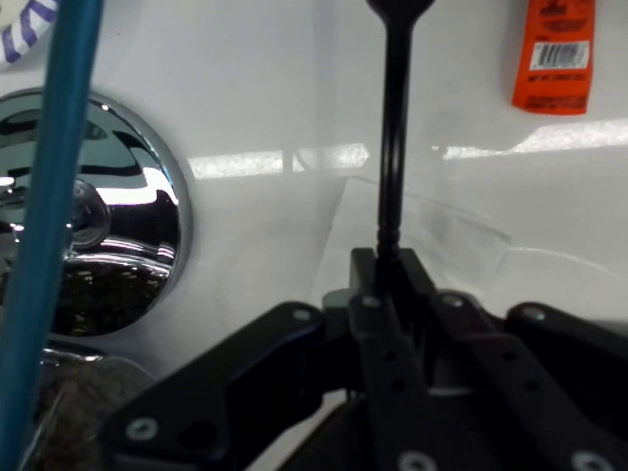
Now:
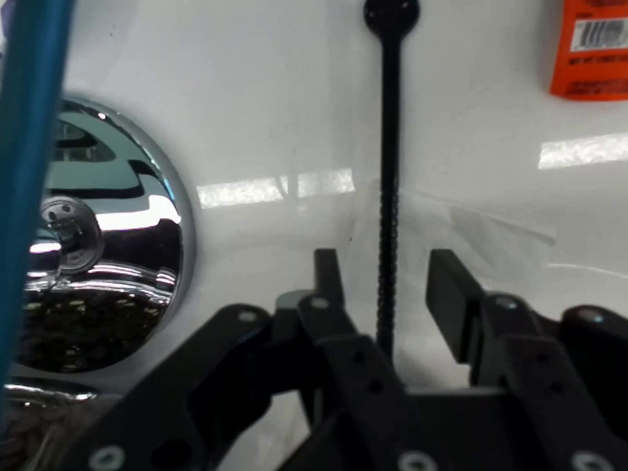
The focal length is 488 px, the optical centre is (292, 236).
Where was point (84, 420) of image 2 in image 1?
[92, 379]
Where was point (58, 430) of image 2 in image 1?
[70, 385]
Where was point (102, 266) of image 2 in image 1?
[108, 241]
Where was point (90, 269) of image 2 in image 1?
[98, 244]
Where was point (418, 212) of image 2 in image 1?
hidden
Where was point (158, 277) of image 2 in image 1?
[159, 251]
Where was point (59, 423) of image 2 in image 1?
[71, 380]
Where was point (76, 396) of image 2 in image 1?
[85, 358]
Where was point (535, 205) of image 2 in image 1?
[494, 204]
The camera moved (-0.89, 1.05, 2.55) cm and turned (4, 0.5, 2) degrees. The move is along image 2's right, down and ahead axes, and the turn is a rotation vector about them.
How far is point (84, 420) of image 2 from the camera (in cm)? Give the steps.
In image 1: (92, 379)
Lens distortion: small
Without the rotation = (92, 379) rotated by (-4, -0.5, -2) degrees = (88, 425)
Disparity in y = 425 − 420 = 5 px, too small to triangulate
Estimated depth ≈ 18.3 cm
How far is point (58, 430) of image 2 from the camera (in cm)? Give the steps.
In image 1: (70, 385)
Lens distortion: small
Without the rotation = (70, 385) rotated by (-4, -0.5, -2) degrees = (65, 432)
Disparity in x = 65 − 58 = 7 px, too small to triangulate
Estimated depth ≈ 17.0 cm
